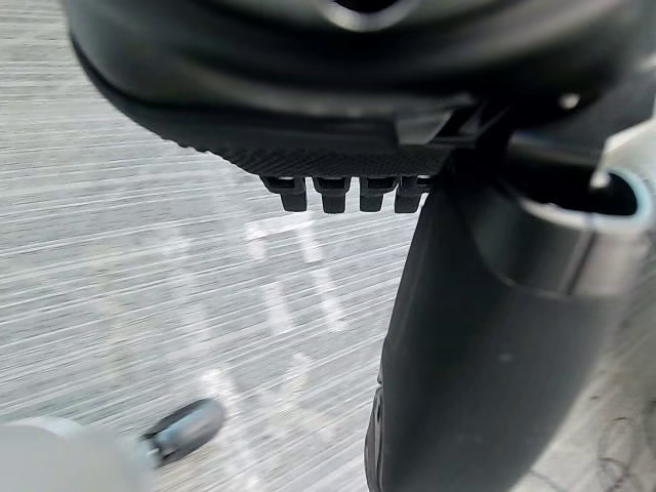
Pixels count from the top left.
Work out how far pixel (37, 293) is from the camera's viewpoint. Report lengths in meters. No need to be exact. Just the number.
0.49
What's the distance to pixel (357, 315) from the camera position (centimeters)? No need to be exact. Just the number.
73
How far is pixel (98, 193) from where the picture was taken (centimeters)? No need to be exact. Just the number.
58
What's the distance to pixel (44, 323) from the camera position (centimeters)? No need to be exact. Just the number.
49
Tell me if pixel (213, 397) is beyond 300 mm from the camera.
Yes.
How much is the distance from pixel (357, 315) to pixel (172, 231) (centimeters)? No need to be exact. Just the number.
44
